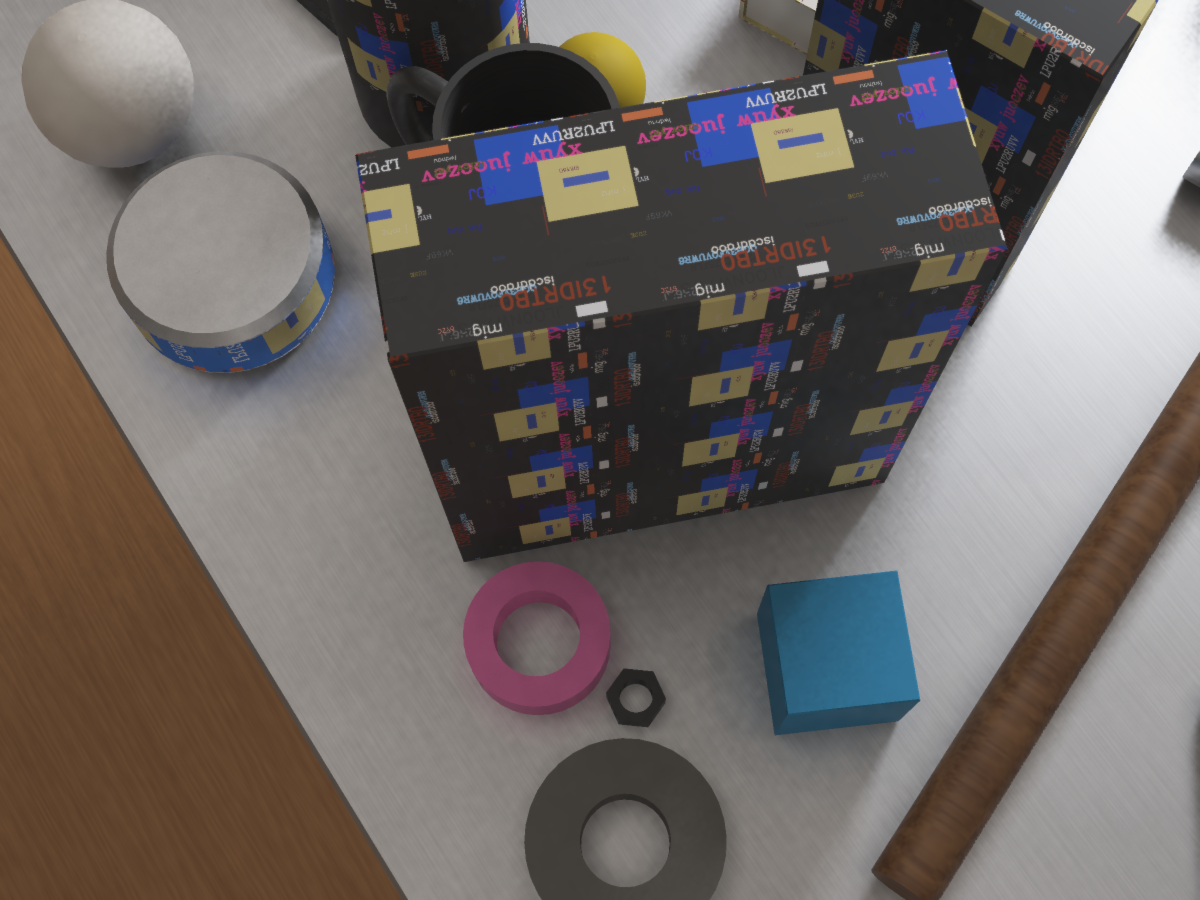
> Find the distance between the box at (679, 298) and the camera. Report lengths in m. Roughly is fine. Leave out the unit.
0.41
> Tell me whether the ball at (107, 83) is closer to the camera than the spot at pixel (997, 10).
No
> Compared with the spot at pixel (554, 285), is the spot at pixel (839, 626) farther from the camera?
Yes
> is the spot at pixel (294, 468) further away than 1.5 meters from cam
No
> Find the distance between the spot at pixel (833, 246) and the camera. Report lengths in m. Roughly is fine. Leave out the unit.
0.41
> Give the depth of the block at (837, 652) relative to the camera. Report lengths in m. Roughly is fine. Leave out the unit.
0.54
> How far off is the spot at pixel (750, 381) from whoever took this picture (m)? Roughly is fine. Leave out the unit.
0.47
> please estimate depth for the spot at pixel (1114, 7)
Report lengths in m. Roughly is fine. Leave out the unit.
0.46
